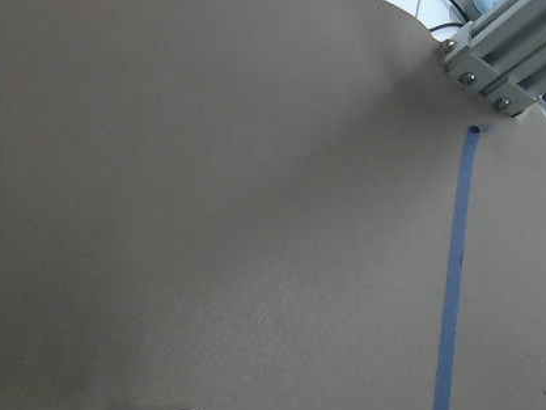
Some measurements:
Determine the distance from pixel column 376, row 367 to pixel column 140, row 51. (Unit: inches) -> The distance is about 7.7 inches.
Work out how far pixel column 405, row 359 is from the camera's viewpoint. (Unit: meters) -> About 0.310 meters from the camera.
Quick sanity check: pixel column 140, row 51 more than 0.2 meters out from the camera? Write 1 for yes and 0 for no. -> 1
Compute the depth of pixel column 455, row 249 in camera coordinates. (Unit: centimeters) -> Roughly 36.4 centimeters from the viewpoint.
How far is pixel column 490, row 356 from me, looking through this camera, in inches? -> Pixel column 490, row 356 sits about 13.4 inches away.
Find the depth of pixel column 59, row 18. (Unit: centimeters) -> It's 29.3 centimeters away.
